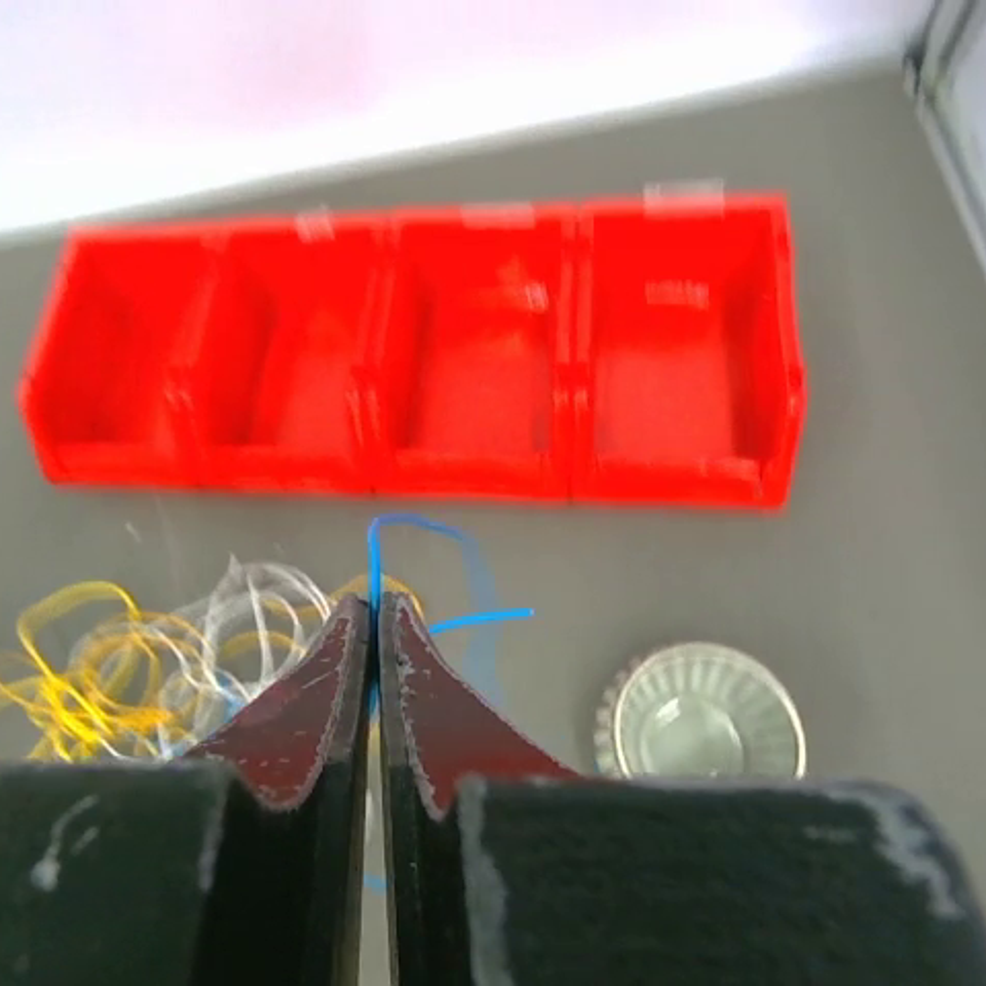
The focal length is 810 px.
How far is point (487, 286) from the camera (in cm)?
56.7
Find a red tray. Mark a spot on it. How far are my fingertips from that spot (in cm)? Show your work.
Where the fingertips would meet: at (375, 609), depth ≈ 14.9 cm
Red tray: at (646, 317), depth ≈ 54.8 cm
Forward = object depth − fingertip depth = 54.8 − 14.9 = 39.9 cm
Right of the fingertips ≈ 17.4 cm
Down from the fingertips ≈ -14.5 cm
Straight-line distance = √(forward² + right² + down²) = √(39.9² + 17.4² + (-14.5)²) = 45.9 cm
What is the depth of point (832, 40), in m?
0.61
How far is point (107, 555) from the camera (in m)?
0.57
